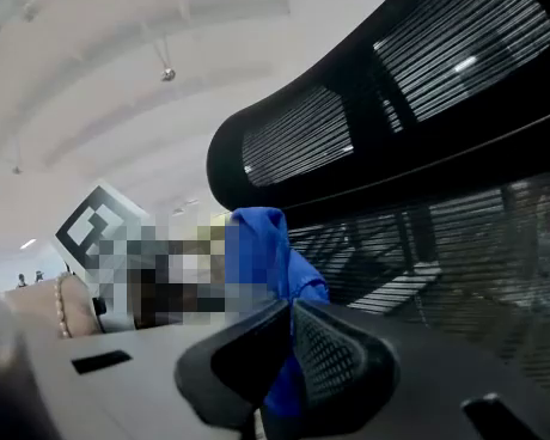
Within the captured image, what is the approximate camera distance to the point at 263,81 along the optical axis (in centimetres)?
313.2

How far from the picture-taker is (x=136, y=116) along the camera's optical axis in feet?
9.207

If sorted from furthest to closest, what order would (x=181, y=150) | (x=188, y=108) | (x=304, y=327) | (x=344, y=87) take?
(x=181, y=150) → (x=188, y=108) → (x=344, y=87) → (x=304, y=327)

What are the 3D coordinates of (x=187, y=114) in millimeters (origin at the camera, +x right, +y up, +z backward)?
(-1915, 2225, -3344)

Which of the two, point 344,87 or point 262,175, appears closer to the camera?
point 344,87

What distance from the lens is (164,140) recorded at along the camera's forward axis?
12.446ft

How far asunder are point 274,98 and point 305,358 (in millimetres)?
244

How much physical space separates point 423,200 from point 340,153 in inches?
2.82

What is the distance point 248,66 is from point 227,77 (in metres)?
0.423

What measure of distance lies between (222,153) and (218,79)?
369.6 cm

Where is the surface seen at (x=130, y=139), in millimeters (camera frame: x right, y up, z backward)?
(-3246, 1740, -3276)

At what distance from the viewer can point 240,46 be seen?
7.053 ft

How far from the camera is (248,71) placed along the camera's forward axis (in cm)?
274.3

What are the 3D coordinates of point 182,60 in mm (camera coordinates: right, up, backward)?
(-1500, 2440, -2086)

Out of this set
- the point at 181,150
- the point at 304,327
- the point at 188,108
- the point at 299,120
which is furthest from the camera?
the point at 181,150

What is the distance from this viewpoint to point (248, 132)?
19.9 cm

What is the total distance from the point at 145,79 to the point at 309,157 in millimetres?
3674

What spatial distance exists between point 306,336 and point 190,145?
5.176m

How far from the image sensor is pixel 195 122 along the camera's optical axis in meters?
3.668

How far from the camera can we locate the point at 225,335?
0.233 ft

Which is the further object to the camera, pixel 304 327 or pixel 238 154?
pixel 238 154

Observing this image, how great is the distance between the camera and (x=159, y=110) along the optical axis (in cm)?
293.8
